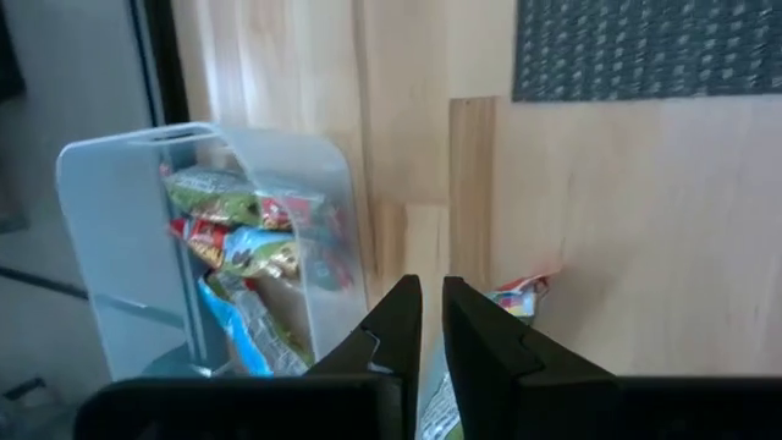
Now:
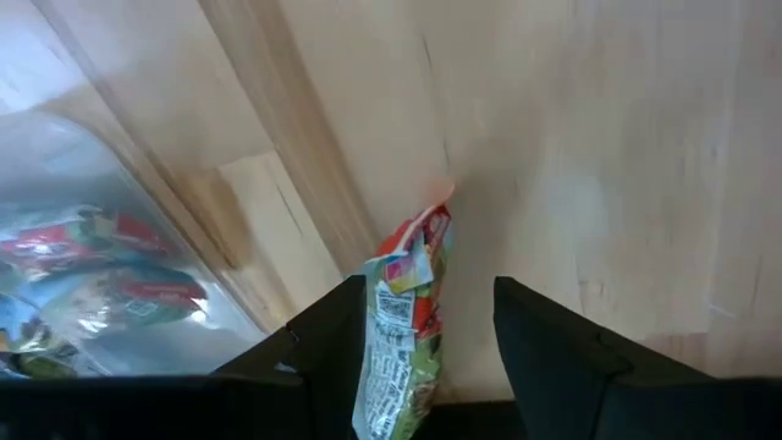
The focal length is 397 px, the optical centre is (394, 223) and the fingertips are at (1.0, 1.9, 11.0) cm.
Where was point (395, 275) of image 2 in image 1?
[507, 305]
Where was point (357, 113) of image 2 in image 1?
[513, 201]
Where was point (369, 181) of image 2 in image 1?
[501, 246]
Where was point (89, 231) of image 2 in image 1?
[320, 210]
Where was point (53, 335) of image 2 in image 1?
[249, 266]
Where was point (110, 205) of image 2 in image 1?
[335, 200]
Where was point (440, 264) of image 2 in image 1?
[536, 311]
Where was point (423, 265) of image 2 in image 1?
[528, 305]
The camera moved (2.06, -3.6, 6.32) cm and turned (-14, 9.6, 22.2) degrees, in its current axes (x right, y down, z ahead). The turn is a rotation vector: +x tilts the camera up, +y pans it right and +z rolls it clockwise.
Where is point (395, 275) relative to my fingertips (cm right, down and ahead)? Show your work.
In image 1: (507, 305)
Lens distortion: small
With the camera's turn undone = (507, 305) rotated by (14, -9.6, -22.2) degrees = (442, 174)
Shift in y = 174 - 275 = -101 px
Pixels from centre = 174 - 223 = -49 px
Depth = (focal length * move down - pixels from centre * move ahead) / shift = (397 * (-3.6) - (-49) * 6.32) / (-101) = (-1429.2 - (-309.68)) / (-101) = -1119.52 / (-101) = 11.1 cm
Right of the camera = (x - centre x) * depth / focal length = (395 - 394) * 11.1 / 397 = 0.0 cm
Down from the camera = (y - centre y) * depth / focal length = (275 - 223) * 11.1 / 397 = 1.5 cm
From the fingertips = (right, down, depth) - fingertips = (0.0, 1.5, 11.1) - (1.0, 1.9, 11.0) = (-1.0, -0.4, 0.1) cm
Is that point where the fingertips would close? yes
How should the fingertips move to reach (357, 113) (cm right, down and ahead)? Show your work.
In image 1: (513, 201)
Lens distortion: small
With the camera's turn undone = (513, 201) rotated by (14, -9.6, -22.2) degrees = (413, 72)
Shift in x = 413 - 357 = 56 px
Pixels from centre = 413 - 394 = 19 px
Depth = (focal length * move right - pixels from centre * move ahead) / shift = (397 * 2.06 - 19 * 6.32) / 56 = (817.82 - 120.08) / 56 = 697.74 / 56 = 12.5 cm
Right of the camera = (x - centre x) * depth / focal length = (357 - 394) * 12.5 / 397 = -1.2 cm
Down from the camera = (y - centre y) * depth / focal length = (113 - 223) * 12.5 / 397 = -3.5 cm
From the fingertips = (right, down, depth) - fingertips = (-1.2, -3.5, 12.5) - (1.0, 1.9, 11.0) = (-2.2, -5.4, 1.5) cm
Is that point where the fingertips would close? no
